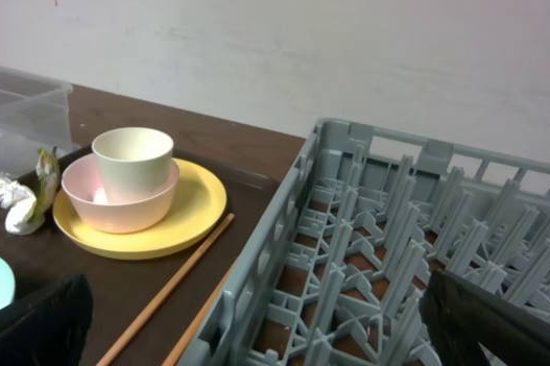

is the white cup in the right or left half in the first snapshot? Left.
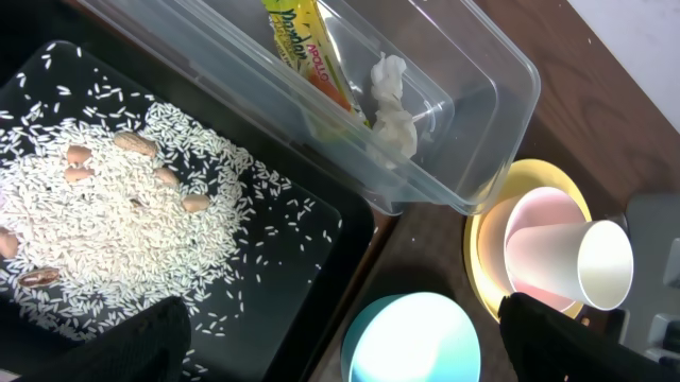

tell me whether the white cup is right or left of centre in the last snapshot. Right.
